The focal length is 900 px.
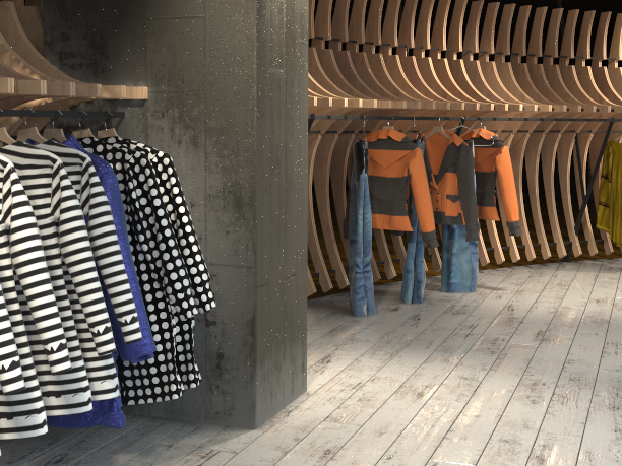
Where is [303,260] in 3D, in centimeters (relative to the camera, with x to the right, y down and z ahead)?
(-4, 14, 460)

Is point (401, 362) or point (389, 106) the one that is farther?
point (389, 106)

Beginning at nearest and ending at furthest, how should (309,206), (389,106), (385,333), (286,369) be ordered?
1. (286,369)
2. (385,333)
3. (389,106)
4. (309,206)

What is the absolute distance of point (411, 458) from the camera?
150 inches

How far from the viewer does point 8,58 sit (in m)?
4.16

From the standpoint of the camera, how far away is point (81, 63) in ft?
14.0

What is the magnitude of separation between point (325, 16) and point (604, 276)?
3497 millimetres

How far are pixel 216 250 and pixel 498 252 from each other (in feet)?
15.7

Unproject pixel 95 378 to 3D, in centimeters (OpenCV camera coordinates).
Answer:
(-83, 56, 356)

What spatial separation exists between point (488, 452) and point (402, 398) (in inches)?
31.6

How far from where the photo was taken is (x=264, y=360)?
13.8 ft

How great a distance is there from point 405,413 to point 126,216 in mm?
1638

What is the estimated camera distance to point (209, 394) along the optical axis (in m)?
4.23

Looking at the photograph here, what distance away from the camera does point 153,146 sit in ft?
13.7

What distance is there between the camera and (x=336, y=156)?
7.34 meters

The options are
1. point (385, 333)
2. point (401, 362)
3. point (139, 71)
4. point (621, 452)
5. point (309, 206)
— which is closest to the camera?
point (621, 452)

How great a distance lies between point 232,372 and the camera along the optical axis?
4171mm

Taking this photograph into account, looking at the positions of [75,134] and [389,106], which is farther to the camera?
[389,106]

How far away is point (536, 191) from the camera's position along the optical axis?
8.73 m

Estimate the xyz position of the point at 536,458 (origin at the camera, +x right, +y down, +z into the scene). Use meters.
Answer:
(0.95, 0.95, 3.79)

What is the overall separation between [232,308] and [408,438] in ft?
3.21

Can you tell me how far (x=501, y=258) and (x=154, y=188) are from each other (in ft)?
17.0

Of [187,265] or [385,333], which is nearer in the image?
[187,265]
